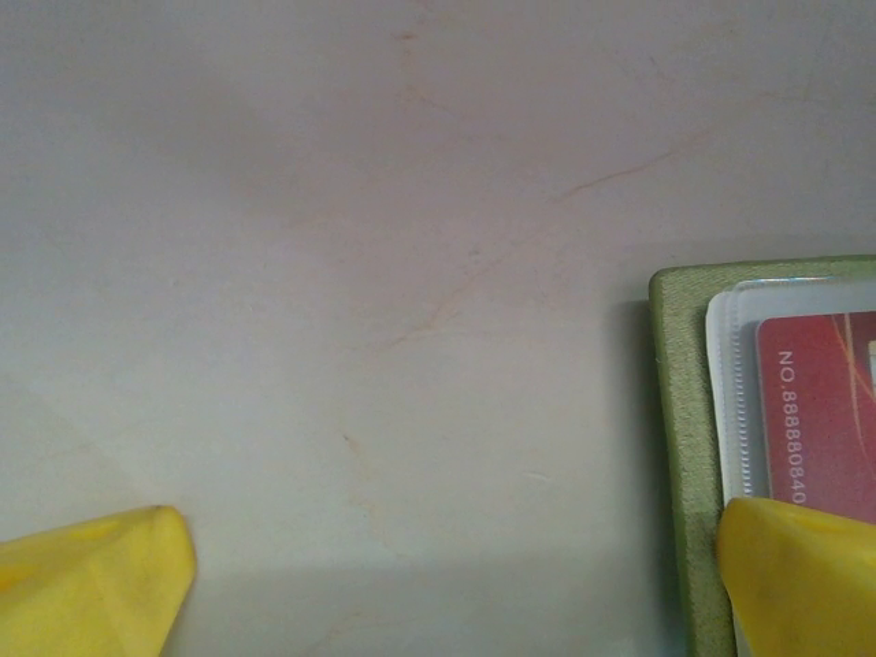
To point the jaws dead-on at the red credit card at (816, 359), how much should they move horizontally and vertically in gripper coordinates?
It's 6.5 centimetres to the right and 2.6 centimetres up.

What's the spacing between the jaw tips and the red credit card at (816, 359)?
7.2 centimetres from the fingertips.

